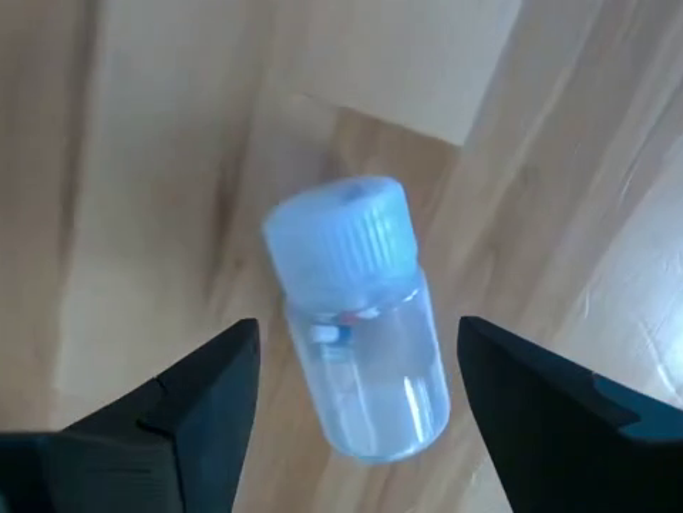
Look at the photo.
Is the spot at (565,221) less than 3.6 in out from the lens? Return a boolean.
False
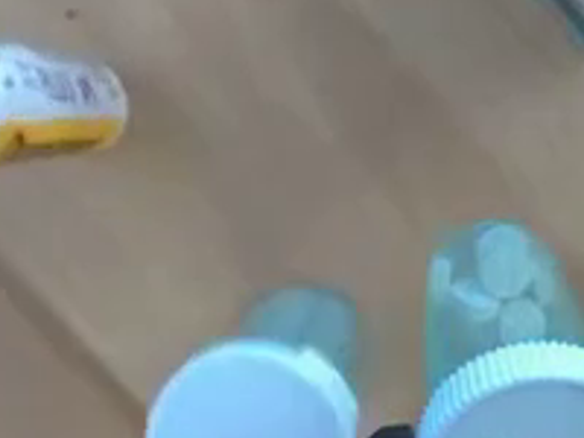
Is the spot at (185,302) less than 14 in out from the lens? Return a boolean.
True
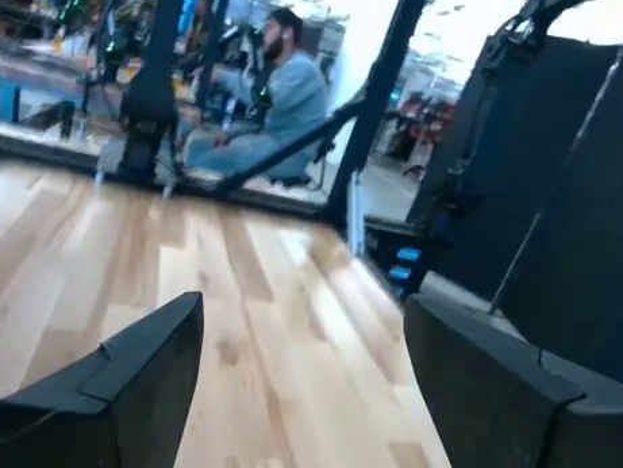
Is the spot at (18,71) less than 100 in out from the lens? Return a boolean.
True
